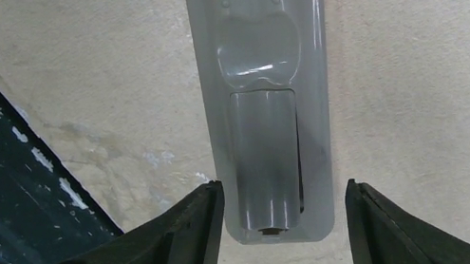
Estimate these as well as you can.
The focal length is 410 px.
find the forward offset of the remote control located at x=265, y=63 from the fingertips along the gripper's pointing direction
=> 29 mm more.
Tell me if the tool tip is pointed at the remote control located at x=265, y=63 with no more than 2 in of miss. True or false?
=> True.
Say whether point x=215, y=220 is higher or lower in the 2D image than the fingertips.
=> In the 2D image, point x=215, y=220 appears lower than the fingertips.
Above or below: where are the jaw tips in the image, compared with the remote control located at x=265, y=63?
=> In the image, the jaw tips are below the remote control located at x=265, y=63.
